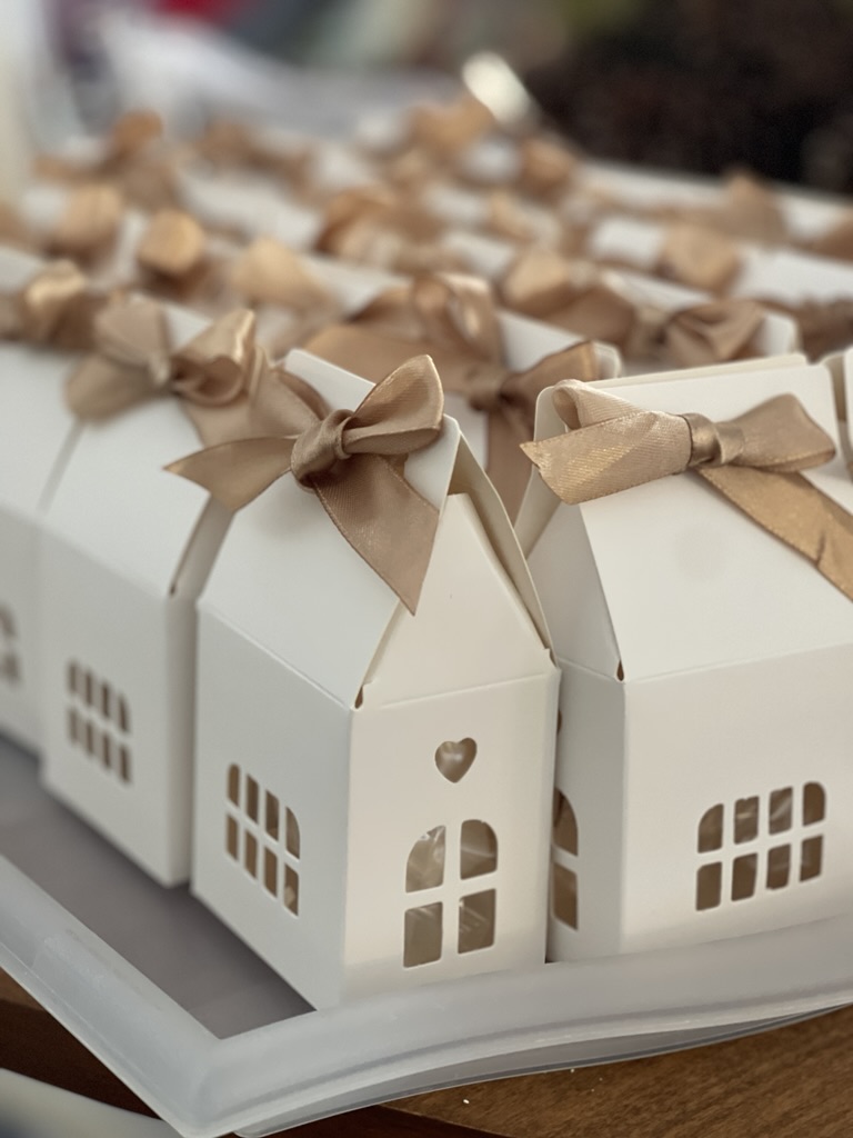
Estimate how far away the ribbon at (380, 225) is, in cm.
96.8
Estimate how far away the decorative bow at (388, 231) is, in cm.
96.8
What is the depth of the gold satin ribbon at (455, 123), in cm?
143.2
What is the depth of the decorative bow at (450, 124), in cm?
143.2
